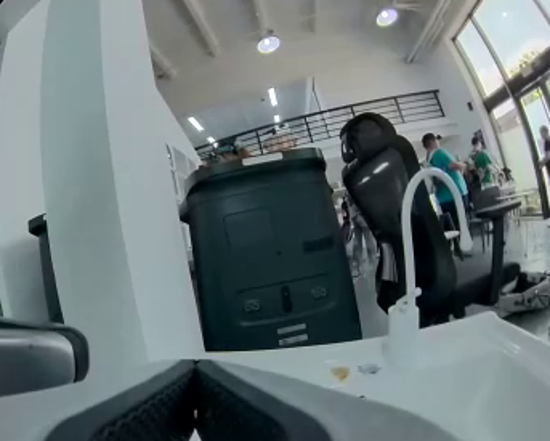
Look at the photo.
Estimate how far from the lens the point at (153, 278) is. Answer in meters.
0.399 m
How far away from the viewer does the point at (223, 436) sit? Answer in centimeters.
7.5 cm
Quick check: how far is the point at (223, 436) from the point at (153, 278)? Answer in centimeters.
38.6 cm
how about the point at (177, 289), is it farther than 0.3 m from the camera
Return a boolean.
true
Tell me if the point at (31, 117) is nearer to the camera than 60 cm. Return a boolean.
false
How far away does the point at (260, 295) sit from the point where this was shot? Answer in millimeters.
766 mm
